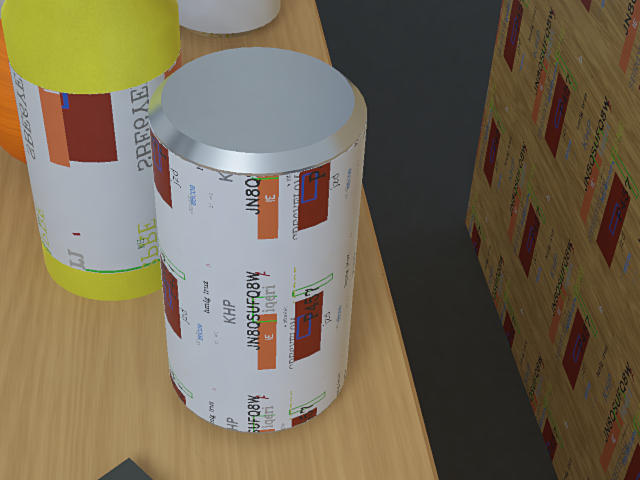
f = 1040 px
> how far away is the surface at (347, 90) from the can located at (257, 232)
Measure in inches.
about 2.1 inches
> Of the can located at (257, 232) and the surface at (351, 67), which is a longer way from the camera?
the surface at (351, 67)
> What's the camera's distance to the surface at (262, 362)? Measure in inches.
about 13.4 inches
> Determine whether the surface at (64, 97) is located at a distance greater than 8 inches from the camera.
yes
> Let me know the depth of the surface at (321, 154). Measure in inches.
about 11.6 inches
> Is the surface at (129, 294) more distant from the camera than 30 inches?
no
